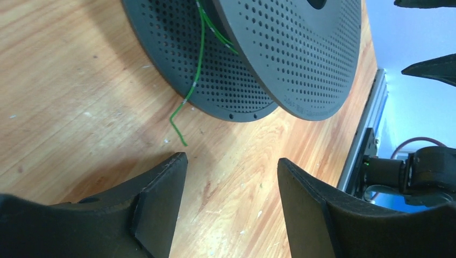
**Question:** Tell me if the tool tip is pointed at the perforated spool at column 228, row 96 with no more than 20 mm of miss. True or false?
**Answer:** True

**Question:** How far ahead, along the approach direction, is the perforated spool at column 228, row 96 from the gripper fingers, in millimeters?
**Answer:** About 54 mm

